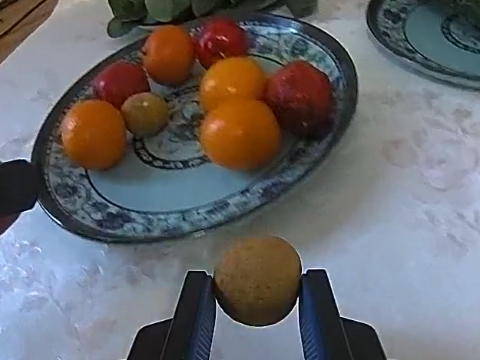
Would a small pan to the right move the blue patterned plate at pixel <166, 193> closer to the edge of the picture?
Answer:
yes
To get the small plate at pixel <443, 47> out of the picture by the longest sideways route, do I slide it right or left?
Answer:
left
